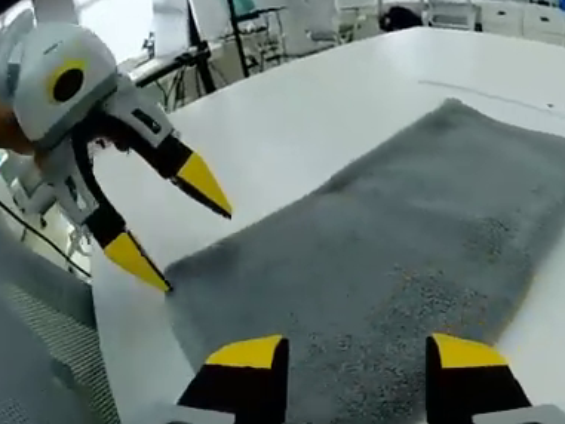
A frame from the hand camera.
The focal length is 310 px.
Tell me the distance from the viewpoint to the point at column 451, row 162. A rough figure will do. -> The depth is 25 cm.
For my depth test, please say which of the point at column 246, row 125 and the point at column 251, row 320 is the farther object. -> The point at column 246, row 125.
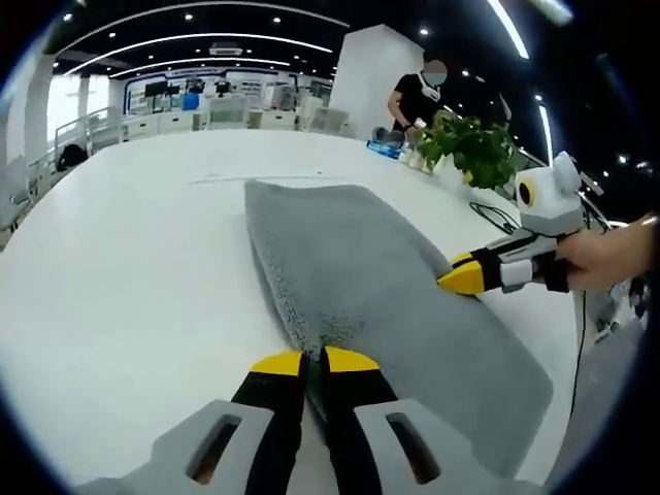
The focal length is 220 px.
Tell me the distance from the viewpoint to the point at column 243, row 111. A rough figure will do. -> The depth is 203 cm.
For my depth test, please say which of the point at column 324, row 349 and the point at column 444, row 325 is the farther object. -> The point at column 444, row 325.
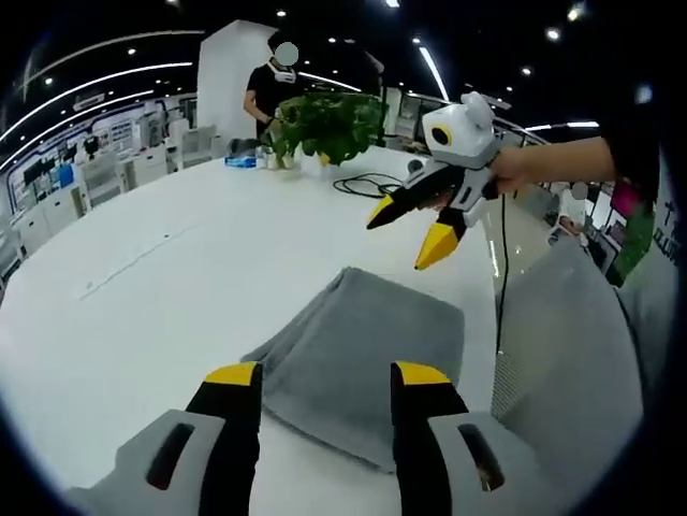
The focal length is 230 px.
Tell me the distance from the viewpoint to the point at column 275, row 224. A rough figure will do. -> The depth is 44 cm.
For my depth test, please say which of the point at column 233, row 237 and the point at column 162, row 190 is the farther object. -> The point at column 162, row 190.
